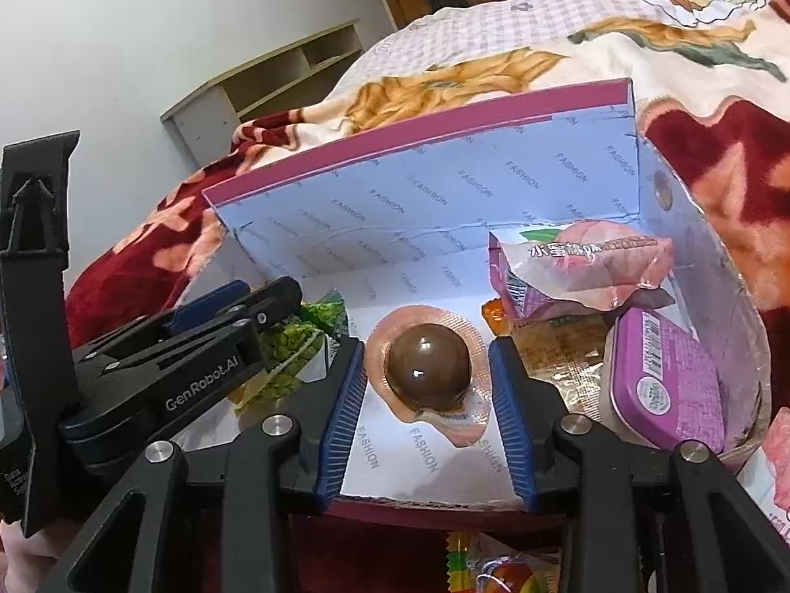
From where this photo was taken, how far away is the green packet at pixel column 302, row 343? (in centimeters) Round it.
17 cm
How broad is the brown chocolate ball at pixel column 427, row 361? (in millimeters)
24 mm
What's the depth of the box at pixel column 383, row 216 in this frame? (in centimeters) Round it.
25 cm
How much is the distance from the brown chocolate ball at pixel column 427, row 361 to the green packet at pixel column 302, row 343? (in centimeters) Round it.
9 cm
